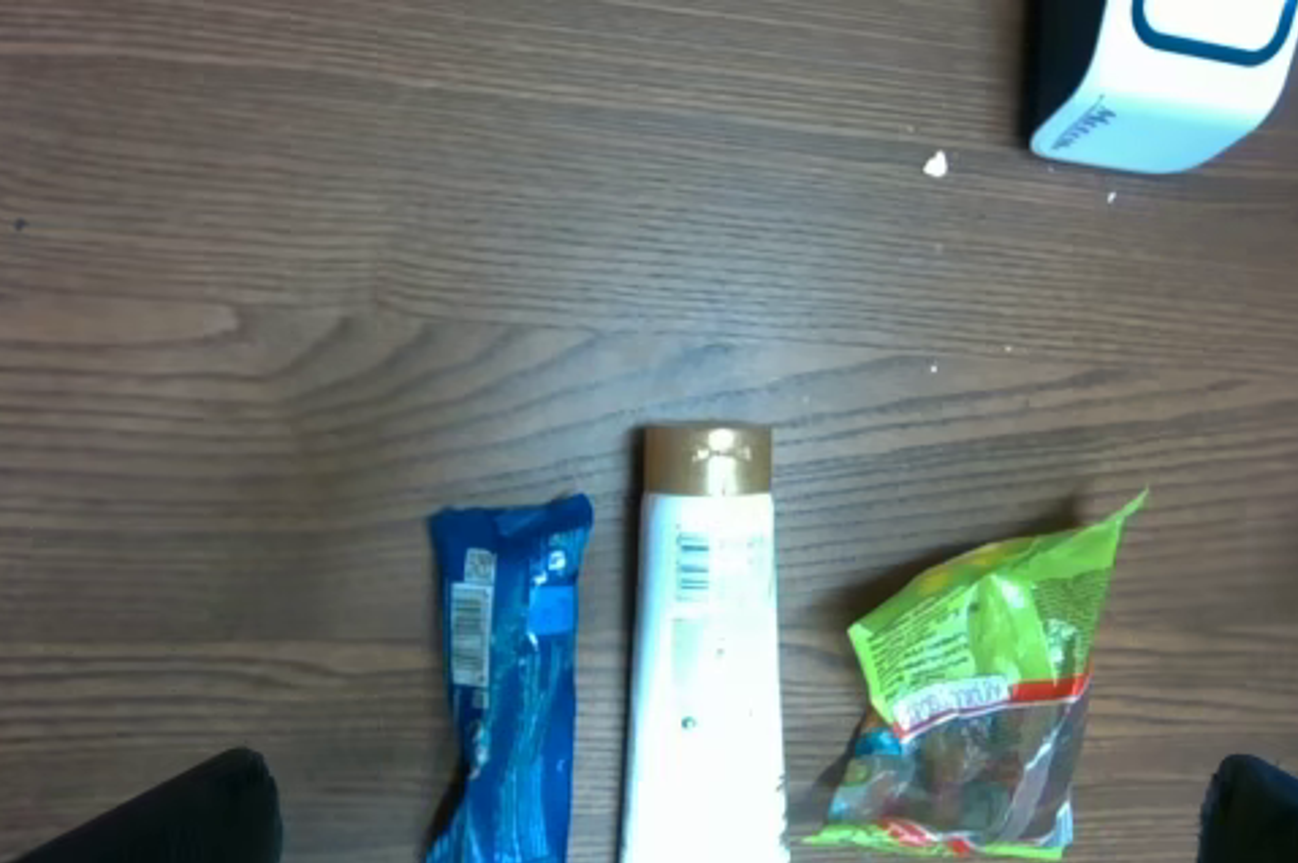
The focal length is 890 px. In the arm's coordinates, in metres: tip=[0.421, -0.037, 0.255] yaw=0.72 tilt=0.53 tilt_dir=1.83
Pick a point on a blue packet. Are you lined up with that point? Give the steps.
Blue packet: pixel (503, 546)
Going straight down, the gripper lands at: (566, 590)
Error right in the image ≈ -0.022 m
Error up in the image ≈ 0.016 m
Image right, in the arm's axes = (cos(yaw), sin(yaw)) = (cos(0.72), sin(0.72)) = (0.752, 0.659)
Image up, in the arm's axes = (-sin(yaw), cos(yaw)) = (-0.659, 0.752)
Move = error right × image right + error up × image up = -0.022 × (0.752, 0.659) + 0.016 × (-0.659, 0.752) = (-0.027, -0.002) m
Goal = tip + move = (0.421, -0.037) + (-0.027, -0.002) = (0.394, -0.039) m
Distance to move = √((-0.027)² + (-0.002)²) = 0.027 m
Lined up (within 0.02 m)? 0.027 ≥ 0.02, so no
